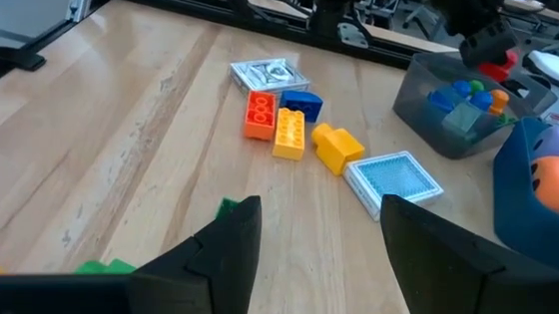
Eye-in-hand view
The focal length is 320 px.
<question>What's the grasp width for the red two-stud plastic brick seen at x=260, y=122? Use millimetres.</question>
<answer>~34 mm</answer>
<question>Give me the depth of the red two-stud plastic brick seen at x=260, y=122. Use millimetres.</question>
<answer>~354 mm</answer>
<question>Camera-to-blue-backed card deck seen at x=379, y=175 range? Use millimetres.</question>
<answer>~342 mm</answer>
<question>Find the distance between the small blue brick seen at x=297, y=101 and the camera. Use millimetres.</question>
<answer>~385 mm</answer>
